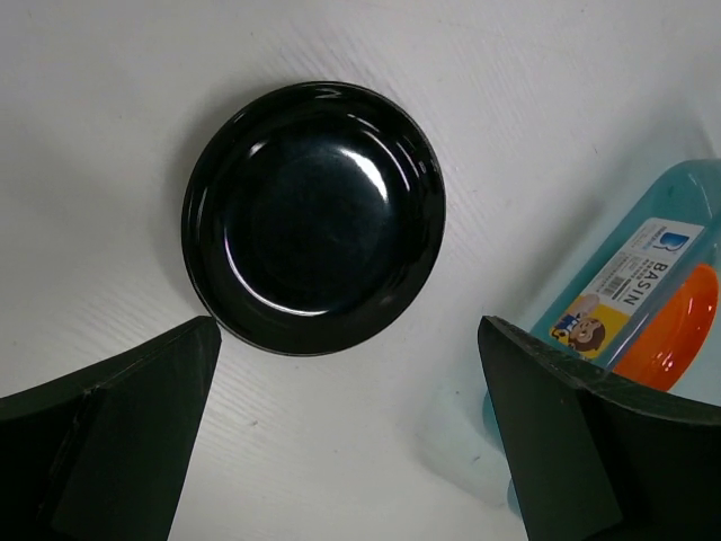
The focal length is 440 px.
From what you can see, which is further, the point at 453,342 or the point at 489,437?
the point at 489,437

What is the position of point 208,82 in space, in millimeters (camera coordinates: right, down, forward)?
(-72, -90, 203)

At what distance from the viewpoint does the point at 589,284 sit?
0.339 metres

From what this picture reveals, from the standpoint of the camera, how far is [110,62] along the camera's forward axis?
184mm

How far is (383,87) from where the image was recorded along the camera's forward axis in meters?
0.240

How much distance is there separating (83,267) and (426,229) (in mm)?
182

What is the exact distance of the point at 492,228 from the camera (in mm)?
309

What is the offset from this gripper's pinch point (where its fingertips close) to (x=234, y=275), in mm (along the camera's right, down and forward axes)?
(-61, -17, 78)

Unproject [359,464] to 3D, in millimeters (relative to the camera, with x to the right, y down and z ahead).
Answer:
(-3, 142, 333)

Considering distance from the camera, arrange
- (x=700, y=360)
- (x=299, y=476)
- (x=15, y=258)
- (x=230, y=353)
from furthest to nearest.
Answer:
(x=700, y=360) → (x=299, y=476) → (x=230, y=353) → (x=15, y=258)

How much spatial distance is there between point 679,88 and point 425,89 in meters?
0.240

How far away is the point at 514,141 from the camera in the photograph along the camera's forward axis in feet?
0.957

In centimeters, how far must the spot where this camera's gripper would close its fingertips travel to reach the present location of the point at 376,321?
12.4

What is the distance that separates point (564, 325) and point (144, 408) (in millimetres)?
307

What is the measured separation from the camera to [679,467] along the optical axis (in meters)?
0.057

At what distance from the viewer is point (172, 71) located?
19.5cm

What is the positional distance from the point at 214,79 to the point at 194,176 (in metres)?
0.047

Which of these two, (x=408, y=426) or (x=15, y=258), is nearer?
(x=15, y=258)

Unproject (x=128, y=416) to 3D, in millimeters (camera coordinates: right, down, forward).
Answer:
(-51, 30, 95)

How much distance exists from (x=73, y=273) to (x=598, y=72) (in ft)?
1.134

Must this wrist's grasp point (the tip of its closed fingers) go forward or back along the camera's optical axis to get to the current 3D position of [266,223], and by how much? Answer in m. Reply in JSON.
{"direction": "forward", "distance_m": 0.080}

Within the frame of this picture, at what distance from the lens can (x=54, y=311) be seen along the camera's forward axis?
20.7cm

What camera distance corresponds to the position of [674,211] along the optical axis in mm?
396

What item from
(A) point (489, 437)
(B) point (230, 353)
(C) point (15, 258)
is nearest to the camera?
(C) point (15, 258)

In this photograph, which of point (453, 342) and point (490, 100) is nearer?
point (490, 100)

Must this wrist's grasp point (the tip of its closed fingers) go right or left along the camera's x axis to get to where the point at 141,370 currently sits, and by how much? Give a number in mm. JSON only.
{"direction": "left", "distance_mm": 45}

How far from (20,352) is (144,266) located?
2.69 inches
